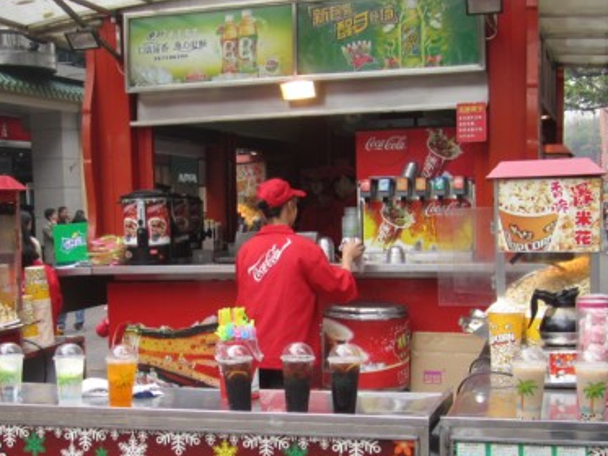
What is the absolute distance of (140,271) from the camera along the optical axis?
257 inches

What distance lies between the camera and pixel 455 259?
21.8 feet

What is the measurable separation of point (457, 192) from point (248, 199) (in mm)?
3096

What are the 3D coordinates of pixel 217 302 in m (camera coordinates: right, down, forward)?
(-0.62, 0.53, 6.73)

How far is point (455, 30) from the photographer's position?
7.14 m

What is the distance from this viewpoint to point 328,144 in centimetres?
1160

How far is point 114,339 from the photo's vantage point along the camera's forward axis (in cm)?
704

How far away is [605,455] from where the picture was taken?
2.71 metres

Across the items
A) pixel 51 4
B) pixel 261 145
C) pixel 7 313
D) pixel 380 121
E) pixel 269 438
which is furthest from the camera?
pixel 261 145

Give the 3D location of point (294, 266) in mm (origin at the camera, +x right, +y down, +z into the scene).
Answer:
(-50, 188, 4626)

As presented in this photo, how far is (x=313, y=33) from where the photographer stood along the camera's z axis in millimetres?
7391

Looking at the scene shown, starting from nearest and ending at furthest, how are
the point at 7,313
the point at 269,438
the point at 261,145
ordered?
the point at 269,438 < the point at 7,313 < the point at 261,145

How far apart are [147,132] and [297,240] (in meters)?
3.82

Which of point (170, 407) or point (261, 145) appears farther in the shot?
point (261, 145)

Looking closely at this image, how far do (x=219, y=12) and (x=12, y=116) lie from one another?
45.3ft

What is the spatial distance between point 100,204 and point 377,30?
9.10 feet

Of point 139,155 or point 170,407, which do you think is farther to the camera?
point 139,155

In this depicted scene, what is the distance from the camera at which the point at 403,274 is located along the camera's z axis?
6085 millimetres

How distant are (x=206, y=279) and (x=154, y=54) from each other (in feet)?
6.87

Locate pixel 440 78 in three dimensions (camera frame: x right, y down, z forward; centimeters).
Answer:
(103, -112, 740)

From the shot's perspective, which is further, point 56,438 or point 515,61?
point 515,61

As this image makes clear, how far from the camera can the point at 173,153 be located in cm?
896

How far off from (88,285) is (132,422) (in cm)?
426
